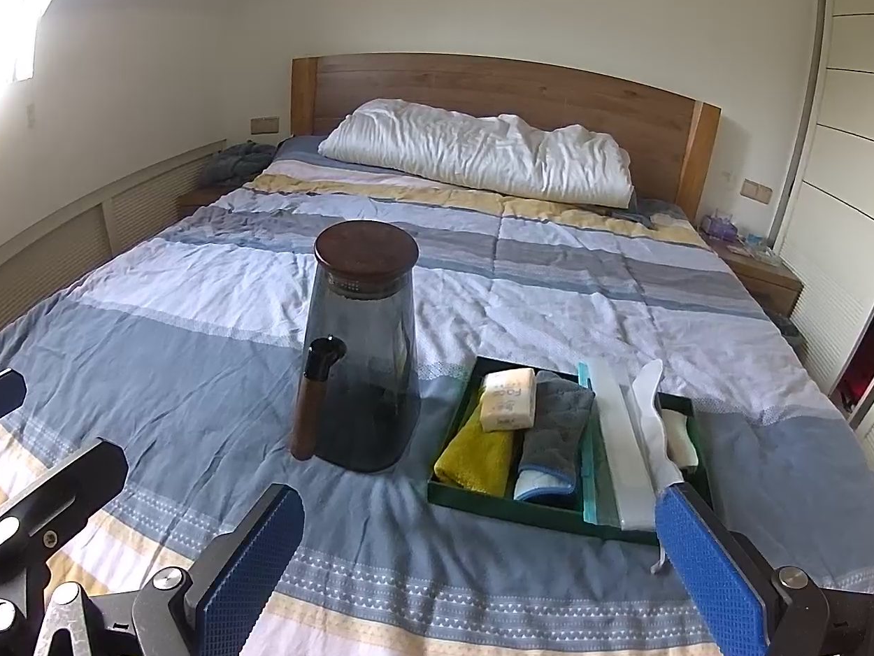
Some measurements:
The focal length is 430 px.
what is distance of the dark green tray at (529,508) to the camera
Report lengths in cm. 38.9 cm.
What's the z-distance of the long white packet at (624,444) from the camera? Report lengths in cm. 44.2 cm.
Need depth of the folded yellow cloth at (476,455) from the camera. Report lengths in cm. 42.7 cm.
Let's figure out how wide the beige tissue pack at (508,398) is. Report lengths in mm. 59 mm.
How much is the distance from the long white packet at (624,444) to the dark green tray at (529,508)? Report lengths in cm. 13.0 cm.
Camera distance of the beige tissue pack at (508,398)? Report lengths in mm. 449 mm.
